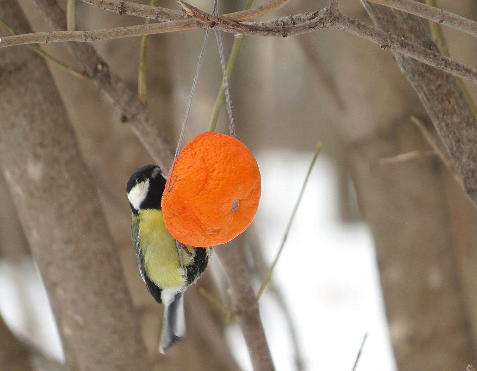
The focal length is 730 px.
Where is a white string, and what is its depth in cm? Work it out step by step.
Pixel: (189, 106)
Endpoints: (168, 189), (215, 7)
Apparent size = √((215 - 168)² + (189 - 7)²) = 188 px
True size ≈ 10.8 cm
Depth = focal length · true size / apparent size = 730 · 10.8 / 188 = 41.9 cm
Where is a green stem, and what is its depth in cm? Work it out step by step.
Pixel: (289, 223)
Endpoints: (258, 298), (321, 144)
Apparent size = √((321 - 258)² + (298 - 144)²) = 166 px
True size ≈ 13.1 cm
Depth = focal length · true size / apparent size = 730 · 13.1 / 166 = 57.6 cm
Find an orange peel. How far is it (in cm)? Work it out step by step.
Pixel: (211, 190)
Endpoints: (191, 245), (231, 137)
Apparent size = √((231 - 191)² + (245 - 137)²) = 115 px
True size ≈ 6.7 cm
Depth = focal length · true size / apparent size = 730 · 6.7 / 115 = 42.5 cm
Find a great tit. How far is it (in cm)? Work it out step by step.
Pixel: (162, 253)
Endpoints: (142, 167), (181, 338)
Apparent size = √((181 - 142)² + (338 - 167)²) = 175 px
True size ≈ 13.7 cm
Depth = focal length · true size / apparent size = 730 · 13.7 / 175 = 57.1 cm
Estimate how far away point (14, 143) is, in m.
0.641
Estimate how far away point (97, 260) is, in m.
0.652
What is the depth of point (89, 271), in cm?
64.9
